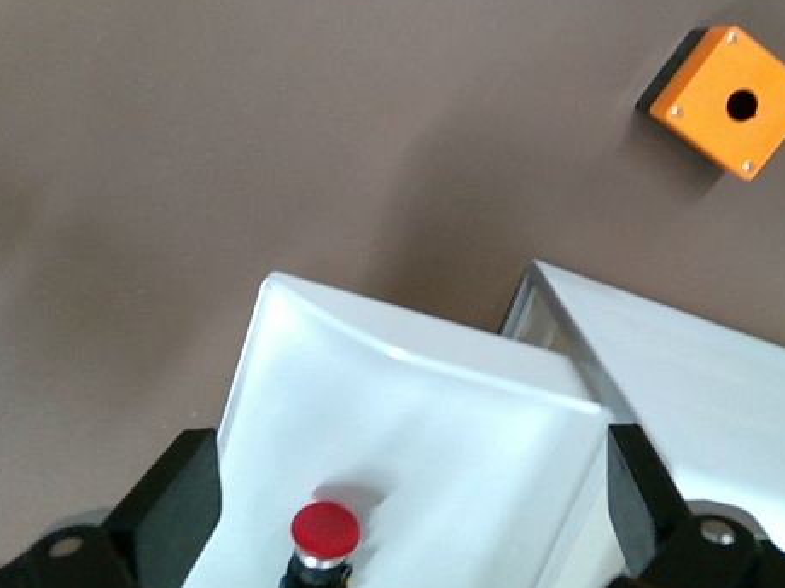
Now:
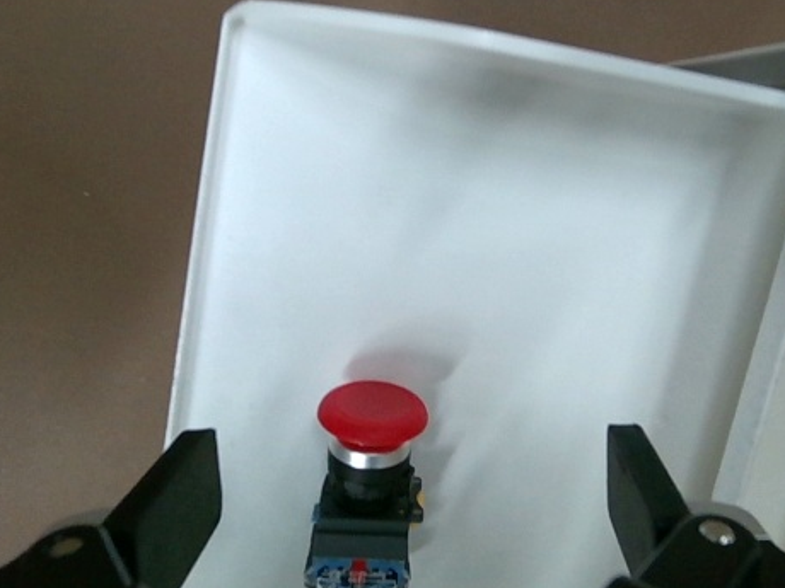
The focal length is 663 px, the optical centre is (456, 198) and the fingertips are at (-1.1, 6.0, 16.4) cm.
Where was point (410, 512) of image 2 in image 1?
out of view
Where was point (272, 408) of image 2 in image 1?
[262, 508]
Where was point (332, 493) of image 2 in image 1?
[292, 576]
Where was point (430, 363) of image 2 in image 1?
[368, 495]
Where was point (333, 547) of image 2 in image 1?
out of view
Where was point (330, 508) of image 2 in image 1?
[290, 585]
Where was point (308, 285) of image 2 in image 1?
[296, 439]
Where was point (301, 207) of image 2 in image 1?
[299, 392]
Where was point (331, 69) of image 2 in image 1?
[331, 313]
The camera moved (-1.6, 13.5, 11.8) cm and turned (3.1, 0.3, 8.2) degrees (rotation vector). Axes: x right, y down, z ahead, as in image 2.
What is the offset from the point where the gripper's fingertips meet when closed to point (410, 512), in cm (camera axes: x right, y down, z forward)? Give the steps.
In image 1: out of view, so can't triangulate
Depth by eye ≈ 23.3 cm
Right of the camera = (x − centre x) × depth ÷ focal length = (410 − 456) × 23.3 ÷ 663 = -1.6 cm
Down from the camera = (y − centre y) × depth ÷ focal length = (512 − 198) × 23.3 ÷ 663 = 11.0 cm
From the fingertips = (right, down, depth) − fingertips = (-1.6, 11.0, 23.3) − (-1.1, 6.0, 16.4) = (-0.5, 5.0, 6.9) cm
Between the fingers? no
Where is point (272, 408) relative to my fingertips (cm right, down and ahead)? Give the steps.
In image 1: (262, 508)
Lens distortion: small
Without the rotation = (262, 508) rotated by (-3.1, -0.3, -8.2) degrees = (303, 579)
Parallax in y = 579 − 408 = 171 px
Pixels from centre = 579 − 198 = 381 px
Depth = (focal length × move down − pixels from centre × move ahead) ÷ parallax = (663 × 13.5 − 381 × 11.8) ÷ 171 = (8950.5 − 4495.8) ÷ 171 = 4454.7 ÷ 171 = 26.1 cm
Right of the camera = (x − centre x) × depth ÷ focal length = (272 − 456) × 26.1 ÷ 663 = -7.2 cm
Down from the camera = (y − centre y) × depth ÷ focal length = (408 − 198) × 26.1 ÷ 663 = 8.3 cm
From the fingertips = (right, down, depth) − fingertips = (-7.2, 8.3, 26.1) − (-1.1, 6.0, 16.4) = (-6.1, 2.3, 9.7) cm
Between the fingers? no
